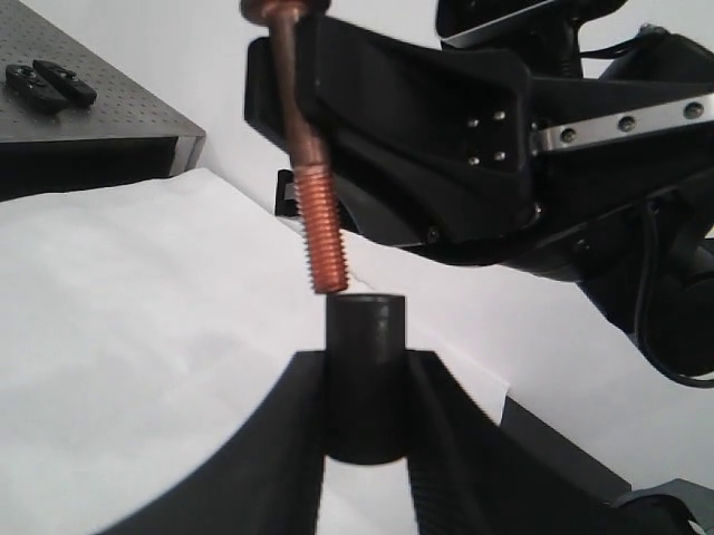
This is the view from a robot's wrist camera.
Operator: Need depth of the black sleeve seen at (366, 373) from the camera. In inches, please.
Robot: roughly 4 in
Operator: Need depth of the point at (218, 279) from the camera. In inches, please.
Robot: roughly 25 in
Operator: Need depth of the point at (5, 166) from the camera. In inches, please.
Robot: roughly 23 in
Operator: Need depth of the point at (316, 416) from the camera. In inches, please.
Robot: roughly 4 in
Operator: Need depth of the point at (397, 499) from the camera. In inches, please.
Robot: roughly 20 in
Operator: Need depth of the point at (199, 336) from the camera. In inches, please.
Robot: roughly 22 in
